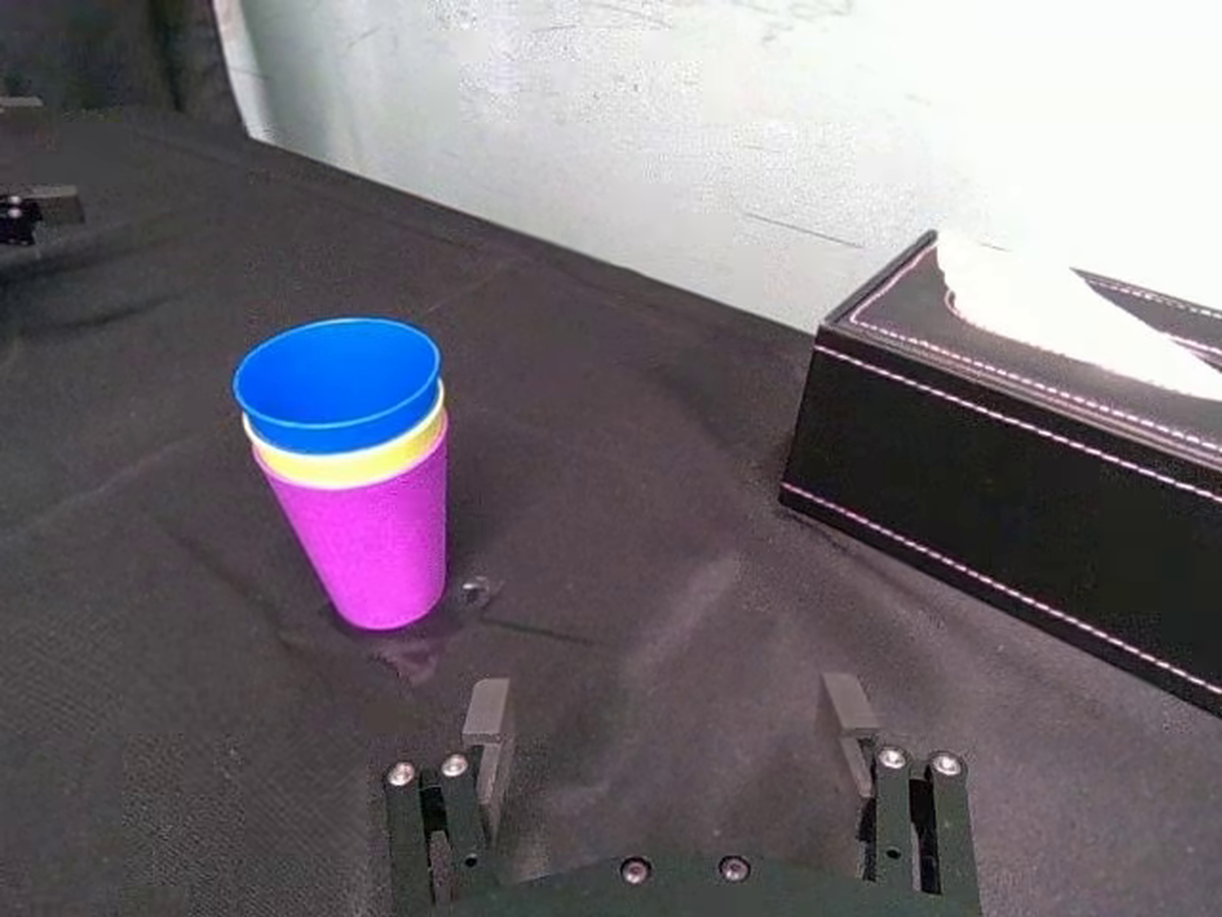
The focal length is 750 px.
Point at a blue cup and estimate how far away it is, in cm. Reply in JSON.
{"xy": [329, 386], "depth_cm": 26.4}
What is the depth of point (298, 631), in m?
0.287
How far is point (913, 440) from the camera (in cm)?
29.4
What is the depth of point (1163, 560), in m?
0.256
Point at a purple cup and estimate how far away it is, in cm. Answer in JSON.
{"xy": [371, 539], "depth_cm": 24.9}
